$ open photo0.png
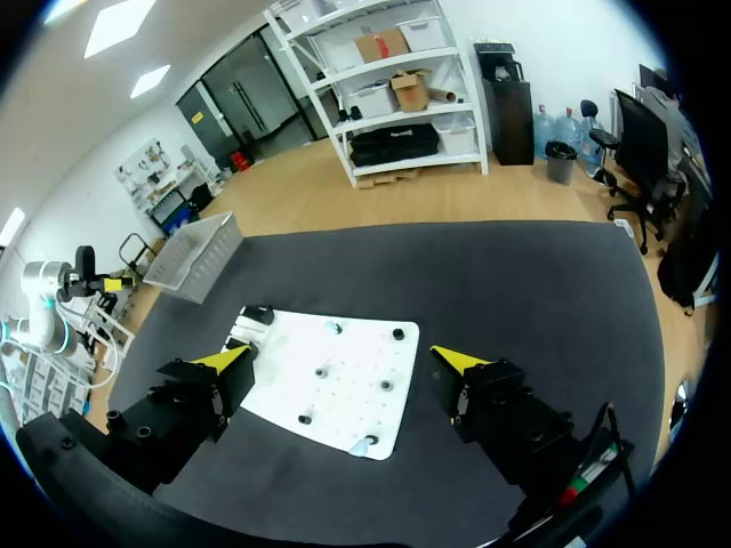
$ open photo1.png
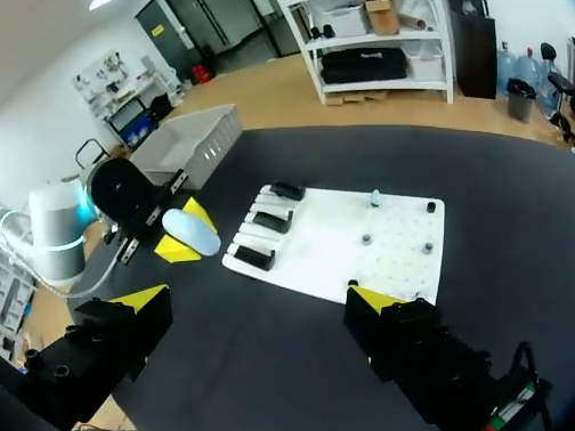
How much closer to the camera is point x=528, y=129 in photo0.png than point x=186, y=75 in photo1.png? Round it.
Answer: 108 in
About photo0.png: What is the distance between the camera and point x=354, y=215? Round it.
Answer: 70 in
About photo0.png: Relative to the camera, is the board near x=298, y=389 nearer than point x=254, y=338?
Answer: yes
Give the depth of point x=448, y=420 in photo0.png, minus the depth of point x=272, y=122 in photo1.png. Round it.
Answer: -74 in
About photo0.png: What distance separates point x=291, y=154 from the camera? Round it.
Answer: 138 in
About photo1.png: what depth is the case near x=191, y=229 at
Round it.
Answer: 7 in
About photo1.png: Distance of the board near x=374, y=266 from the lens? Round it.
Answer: 11 in
